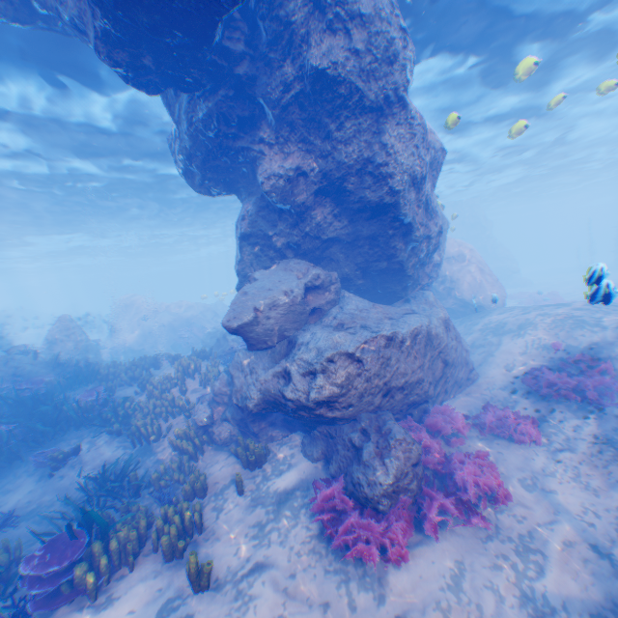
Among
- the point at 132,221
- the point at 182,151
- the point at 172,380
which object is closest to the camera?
the point at 182,151

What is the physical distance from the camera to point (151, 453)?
9.43m

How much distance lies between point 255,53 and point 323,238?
16.3 feet

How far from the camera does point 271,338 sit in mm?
8531

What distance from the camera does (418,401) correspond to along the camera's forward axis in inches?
347

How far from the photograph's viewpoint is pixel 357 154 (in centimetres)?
834

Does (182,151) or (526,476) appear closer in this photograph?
(526,476)

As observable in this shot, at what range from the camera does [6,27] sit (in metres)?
8.41

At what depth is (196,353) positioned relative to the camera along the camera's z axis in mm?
14781

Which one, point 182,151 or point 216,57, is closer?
point 216,57

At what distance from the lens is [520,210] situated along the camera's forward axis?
6856 cm

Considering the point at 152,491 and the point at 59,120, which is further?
the point at 59,120

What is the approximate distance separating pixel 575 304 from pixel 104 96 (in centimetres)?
2128

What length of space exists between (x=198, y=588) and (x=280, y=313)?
586cm

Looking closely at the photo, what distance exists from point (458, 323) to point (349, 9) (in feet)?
50.9

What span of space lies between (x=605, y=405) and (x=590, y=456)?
1.77 m

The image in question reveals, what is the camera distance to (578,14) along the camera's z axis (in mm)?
10945

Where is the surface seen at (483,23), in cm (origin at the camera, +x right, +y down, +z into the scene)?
(607, -993, 1076)

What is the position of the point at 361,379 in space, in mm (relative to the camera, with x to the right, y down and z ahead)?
(1230, 1636, 7223)

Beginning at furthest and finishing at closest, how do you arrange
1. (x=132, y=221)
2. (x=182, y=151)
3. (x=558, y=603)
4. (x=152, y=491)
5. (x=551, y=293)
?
(x=132, y=221) → (x=551, y=293) → (x=182, y=151) → (x=152, y=491) → (x=558, y=603)

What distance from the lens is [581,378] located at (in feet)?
30.0

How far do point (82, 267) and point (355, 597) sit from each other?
72.0 meters

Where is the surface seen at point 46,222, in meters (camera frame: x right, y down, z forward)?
(-22.82, -7.52, 26.89)
